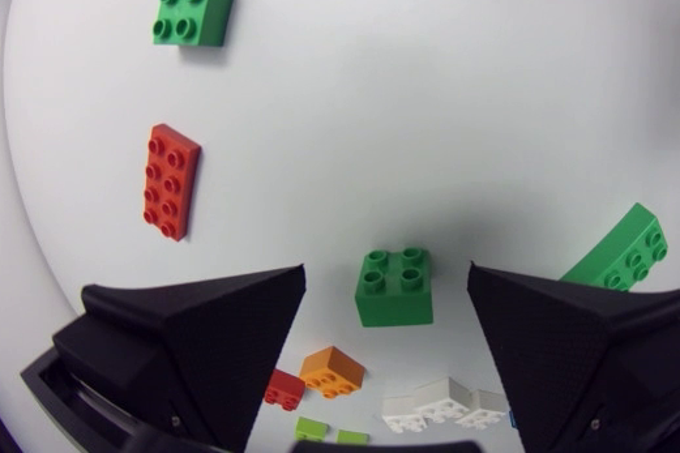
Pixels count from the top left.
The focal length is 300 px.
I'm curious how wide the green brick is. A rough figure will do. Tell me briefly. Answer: About 31 millimeters, judging by the image.
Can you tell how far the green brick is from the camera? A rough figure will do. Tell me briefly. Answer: About 120 millimeters.
